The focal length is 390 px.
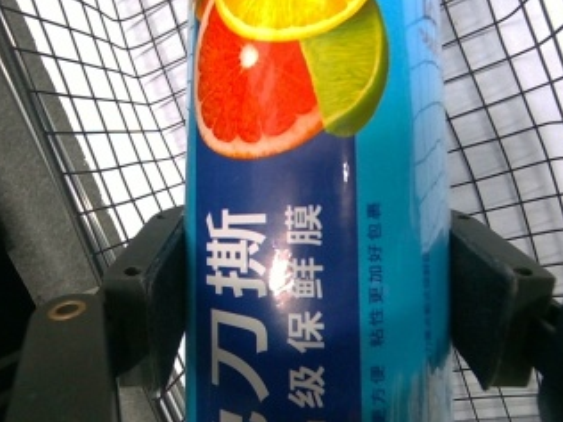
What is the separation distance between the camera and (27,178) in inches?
43.01

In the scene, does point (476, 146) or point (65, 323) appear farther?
point (476, 146)

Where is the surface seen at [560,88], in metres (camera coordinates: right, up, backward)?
(0.096, 0.043, -0.136)

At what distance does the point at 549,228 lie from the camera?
5.78 inches

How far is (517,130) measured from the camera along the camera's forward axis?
14.2 cm

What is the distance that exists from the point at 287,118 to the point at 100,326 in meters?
0.045

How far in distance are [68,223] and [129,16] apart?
1071 millimetres

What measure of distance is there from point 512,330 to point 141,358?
6.8 centimetres

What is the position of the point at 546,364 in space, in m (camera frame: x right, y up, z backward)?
(0.046, -0.027, -0.069)

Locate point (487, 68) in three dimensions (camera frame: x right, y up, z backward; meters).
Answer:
(0.074, 0.051, -0.140)

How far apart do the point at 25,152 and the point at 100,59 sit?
3.674 ft

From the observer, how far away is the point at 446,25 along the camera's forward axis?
141mm

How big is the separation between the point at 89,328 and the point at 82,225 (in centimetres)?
7.2

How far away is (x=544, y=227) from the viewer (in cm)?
14.7

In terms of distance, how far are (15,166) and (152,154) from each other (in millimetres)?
1163

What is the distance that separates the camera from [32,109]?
0.118 m

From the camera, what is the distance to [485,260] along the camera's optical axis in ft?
0.245

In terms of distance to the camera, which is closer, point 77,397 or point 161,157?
point 77,397

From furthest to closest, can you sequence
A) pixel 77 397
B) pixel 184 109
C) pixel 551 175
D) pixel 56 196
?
pixel 56 196 → pixel 184 109 → pixel 551 175 → pixel 77 397

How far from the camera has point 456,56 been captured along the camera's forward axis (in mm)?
142

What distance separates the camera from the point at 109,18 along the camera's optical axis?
0.171m

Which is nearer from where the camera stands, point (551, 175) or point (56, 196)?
point (551, 175)

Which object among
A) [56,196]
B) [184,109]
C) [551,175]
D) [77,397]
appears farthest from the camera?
[56,196]
